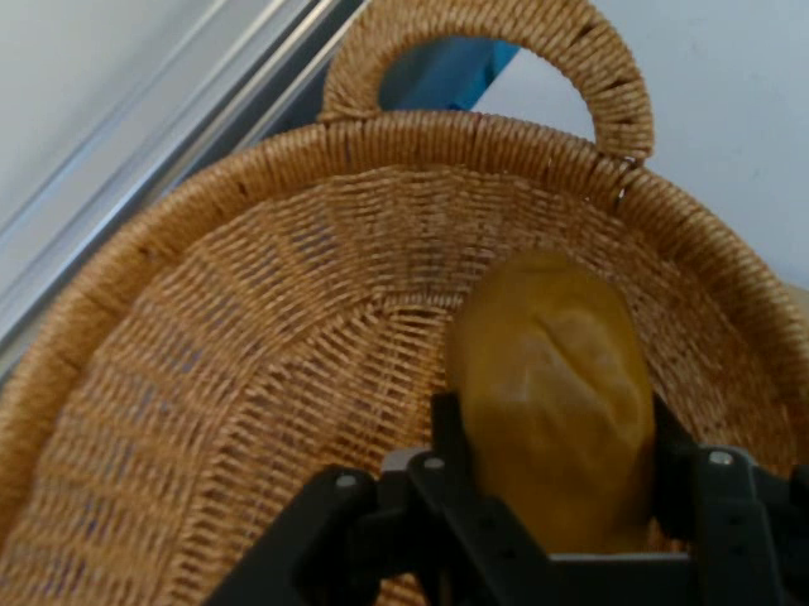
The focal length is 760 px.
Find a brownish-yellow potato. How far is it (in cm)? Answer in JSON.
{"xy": [546, 366], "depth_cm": 15.2}
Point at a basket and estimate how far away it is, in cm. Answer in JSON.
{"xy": [248, 341], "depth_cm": 29.8}
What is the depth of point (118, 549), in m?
0.270
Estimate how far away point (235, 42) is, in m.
0.381
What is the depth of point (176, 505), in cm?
28.1
